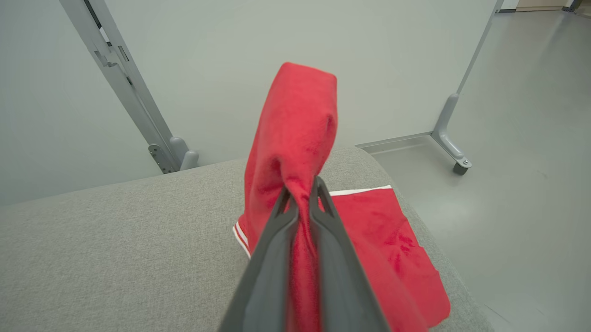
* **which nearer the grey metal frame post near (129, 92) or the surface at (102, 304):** the surface at (102, 304)
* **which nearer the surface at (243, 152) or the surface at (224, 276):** the surface at (224, 276)
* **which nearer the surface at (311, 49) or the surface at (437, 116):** the surface at (311, 49)
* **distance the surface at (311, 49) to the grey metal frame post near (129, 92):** 429 millimeters
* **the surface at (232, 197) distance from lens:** 346 millimeters
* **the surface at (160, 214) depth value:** 322 millimeters
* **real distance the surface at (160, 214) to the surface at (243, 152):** 405 millimeters
